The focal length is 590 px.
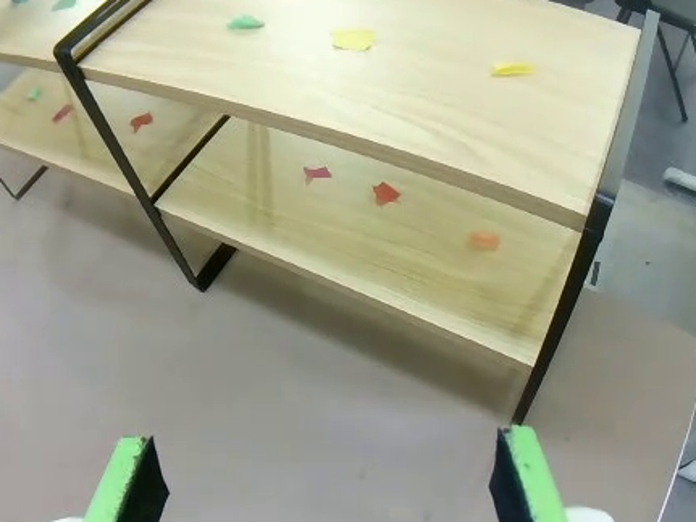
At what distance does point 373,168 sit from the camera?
1.838ft

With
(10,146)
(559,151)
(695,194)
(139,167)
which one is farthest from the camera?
(695,194)

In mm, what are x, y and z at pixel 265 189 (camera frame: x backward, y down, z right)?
(-561, -70, -79)

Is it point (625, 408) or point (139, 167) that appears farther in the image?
point (139, 167)

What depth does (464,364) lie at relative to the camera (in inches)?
23.86

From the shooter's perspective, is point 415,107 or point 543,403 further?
point 543,403

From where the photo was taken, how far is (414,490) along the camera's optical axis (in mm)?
536

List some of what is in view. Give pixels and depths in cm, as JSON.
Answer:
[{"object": "shelves", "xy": [433, 79], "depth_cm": 35.6}]

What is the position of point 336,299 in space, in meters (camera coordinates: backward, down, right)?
(-0.670, 0.044, -0.013)

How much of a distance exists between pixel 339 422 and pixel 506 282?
0.233 m

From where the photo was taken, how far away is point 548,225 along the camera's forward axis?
0.501m

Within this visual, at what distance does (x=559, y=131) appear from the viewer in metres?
0.321

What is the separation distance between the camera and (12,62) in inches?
18.44

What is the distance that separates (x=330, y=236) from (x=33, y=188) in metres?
0.604

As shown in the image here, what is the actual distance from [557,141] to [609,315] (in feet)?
1.213

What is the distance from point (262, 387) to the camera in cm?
61.7

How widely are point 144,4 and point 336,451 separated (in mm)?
466

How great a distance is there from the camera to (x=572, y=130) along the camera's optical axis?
0.321 meters
